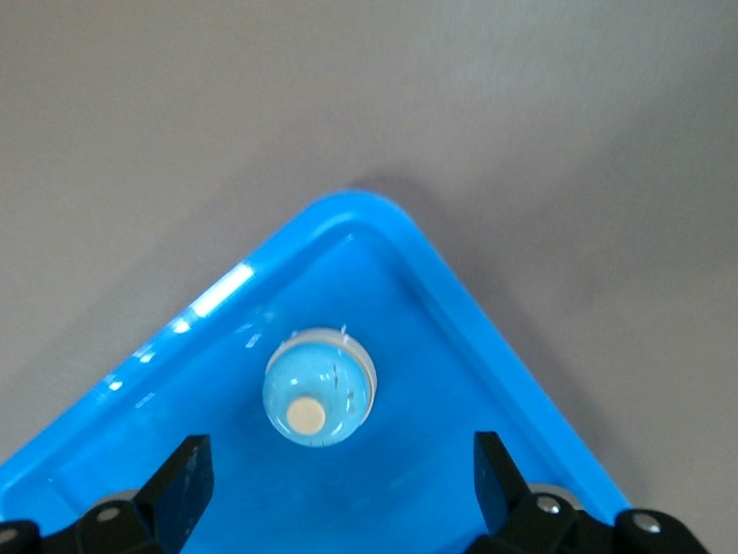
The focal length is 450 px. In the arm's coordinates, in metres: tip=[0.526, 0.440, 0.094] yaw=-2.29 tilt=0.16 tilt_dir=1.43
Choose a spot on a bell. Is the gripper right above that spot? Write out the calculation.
Bell: at (319, 392)
Spot straight below the gripper: (373, 348)
Error right in the image ≈ -0.023 m
Error up in the image ≈ -0.011 m
Image right, in the arm's axes = (cos(yaw), sin(yaw)) = (cos(-2.29), sin(-2.29)) = (-0.659, -0.752)
Image up, in the arm's axes = (-sin(yaw), cos(yaw)) = (0.752, -0.659)
Move = error right × image right + error up × image up = -0.023 × (-0.659, -0.752) + (-0.011) × (0.752, -0.659) = (0.007, 0.025) m
Target = tip + move = (0.526, 0.440) + (0.007, 0.025) = (0.533, 0.465) m
Length of the move = √(0.007² + 0.025²) = 0.026 m
Lined up (within 0.02 m)? 0.026 ≥ 0.02, so no
